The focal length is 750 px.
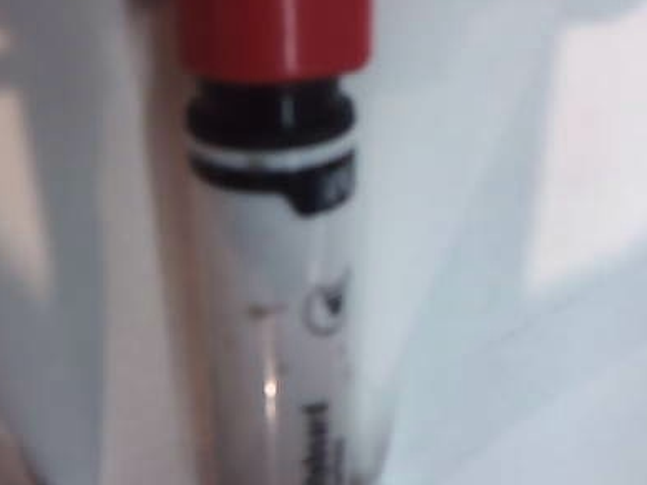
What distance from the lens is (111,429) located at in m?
0.092

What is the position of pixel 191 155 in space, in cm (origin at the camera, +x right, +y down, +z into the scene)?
(-1.2, -0.8, 6.8)

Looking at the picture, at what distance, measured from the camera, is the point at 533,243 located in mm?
83

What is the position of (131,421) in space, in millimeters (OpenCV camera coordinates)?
(-23, 22, 92)

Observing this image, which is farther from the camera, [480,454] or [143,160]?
[480,454]

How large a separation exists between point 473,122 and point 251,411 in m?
0.037

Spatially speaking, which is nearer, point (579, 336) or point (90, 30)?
point (90, 30)

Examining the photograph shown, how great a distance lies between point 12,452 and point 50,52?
0.051 meters

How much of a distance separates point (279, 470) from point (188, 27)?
0.046 meters

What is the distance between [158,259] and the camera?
0.265ft

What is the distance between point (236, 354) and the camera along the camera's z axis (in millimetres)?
75

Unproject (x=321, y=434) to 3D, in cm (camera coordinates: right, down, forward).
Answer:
(0.0, 2.0, 8.0)

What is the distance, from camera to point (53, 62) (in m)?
0.069

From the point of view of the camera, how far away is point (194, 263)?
0.081m

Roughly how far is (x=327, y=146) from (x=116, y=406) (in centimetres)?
4.5

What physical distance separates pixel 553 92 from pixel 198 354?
0.048 meters

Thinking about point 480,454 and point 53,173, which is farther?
point 480,454

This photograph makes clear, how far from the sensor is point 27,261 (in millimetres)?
80

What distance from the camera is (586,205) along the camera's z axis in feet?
0.267

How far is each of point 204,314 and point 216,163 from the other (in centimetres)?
1.9

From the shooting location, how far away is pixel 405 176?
0.078 meters
